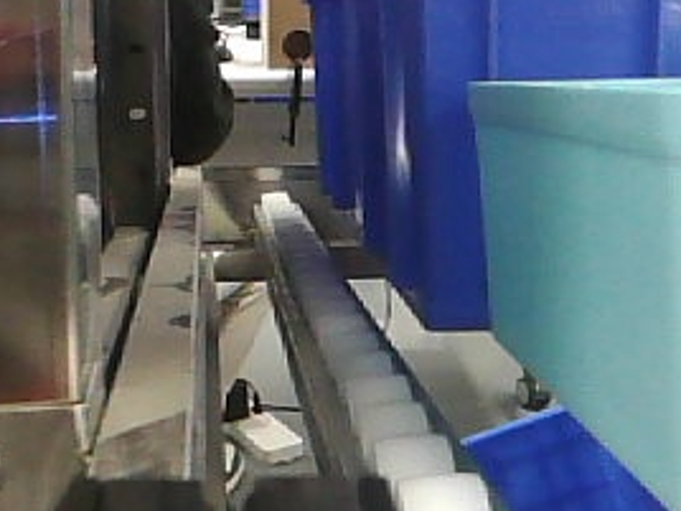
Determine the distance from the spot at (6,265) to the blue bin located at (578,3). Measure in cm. Around 32.2 centimetres.
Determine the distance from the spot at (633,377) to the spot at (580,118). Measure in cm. Around 7.8 centimetres.
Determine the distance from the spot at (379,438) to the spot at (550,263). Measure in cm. Around 8.2 centimetres.
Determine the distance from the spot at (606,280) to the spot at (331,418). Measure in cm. Around 15.1 centimetres.
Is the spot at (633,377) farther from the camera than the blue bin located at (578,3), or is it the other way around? The blue bin located at (578,3).
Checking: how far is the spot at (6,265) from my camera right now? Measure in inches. 10.0 inches or so.
